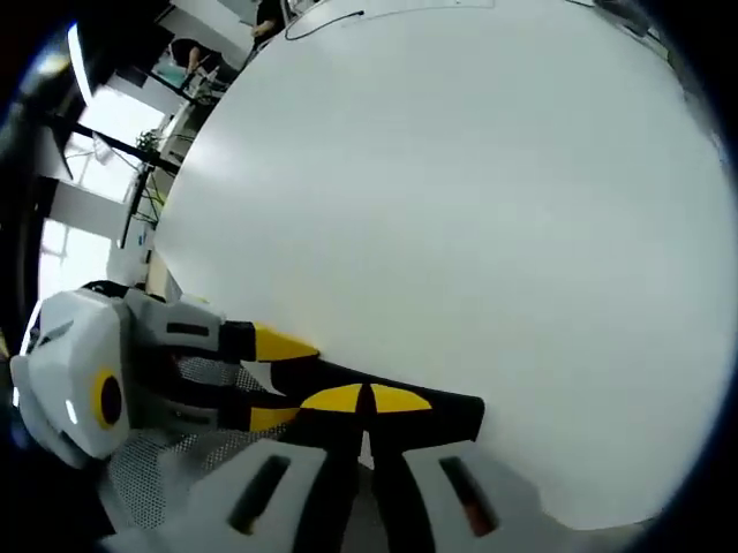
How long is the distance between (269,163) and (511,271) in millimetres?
271

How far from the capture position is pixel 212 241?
27.9 cm

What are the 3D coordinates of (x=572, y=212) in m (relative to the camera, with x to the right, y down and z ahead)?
(0.129, -0.041, 0.108)

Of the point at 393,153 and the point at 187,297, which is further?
the point at 393,153

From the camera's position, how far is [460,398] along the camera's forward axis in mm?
116

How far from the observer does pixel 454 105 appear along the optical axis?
15.7 centimetres

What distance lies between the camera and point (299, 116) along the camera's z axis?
24.7 centimetres

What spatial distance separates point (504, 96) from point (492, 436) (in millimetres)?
253

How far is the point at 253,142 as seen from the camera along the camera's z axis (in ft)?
0.94

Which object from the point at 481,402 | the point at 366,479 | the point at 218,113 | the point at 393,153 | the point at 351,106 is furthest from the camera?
the point at 218,113

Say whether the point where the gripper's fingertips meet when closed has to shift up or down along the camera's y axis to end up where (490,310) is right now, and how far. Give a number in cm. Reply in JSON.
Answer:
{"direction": "up", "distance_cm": 3.7}

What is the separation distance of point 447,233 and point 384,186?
2.41 inches

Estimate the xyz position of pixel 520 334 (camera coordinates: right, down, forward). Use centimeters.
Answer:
(8.6, 3.2, 11.5)

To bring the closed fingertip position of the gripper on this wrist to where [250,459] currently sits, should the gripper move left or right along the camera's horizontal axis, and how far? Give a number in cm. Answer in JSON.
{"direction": "left", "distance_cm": 4.3}

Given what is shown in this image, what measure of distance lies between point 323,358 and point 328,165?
0.17 metres

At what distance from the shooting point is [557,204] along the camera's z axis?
4.49 inches

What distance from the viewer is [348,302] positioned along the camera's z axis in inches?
6.57

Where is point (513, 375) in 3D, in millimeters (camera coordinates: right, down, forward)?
(83, 55, 112)

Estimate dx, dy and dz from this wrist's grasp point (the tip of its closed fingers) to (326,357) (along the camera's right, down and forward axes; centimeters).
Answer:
(-4.0, 0.2, 3.9)

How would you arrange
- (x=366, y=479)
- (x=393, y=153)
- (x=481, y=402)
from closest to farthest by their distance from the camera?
(x=481, y=402)
(x=366, y=479)
(x=393, y=153)

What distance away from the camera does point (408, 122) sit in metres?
0.17

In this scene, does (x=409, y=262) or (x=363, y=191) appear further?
(x=363, y=191)

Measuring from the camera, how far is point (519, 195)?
0.13 metres

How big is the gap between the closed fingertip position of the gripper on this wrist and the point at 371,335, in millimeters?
34

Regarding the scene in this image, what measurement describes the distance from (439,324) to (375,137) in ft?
0.53

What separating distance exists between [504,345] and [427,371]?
1.90 inches

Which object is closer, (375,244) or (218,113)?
(375,244)
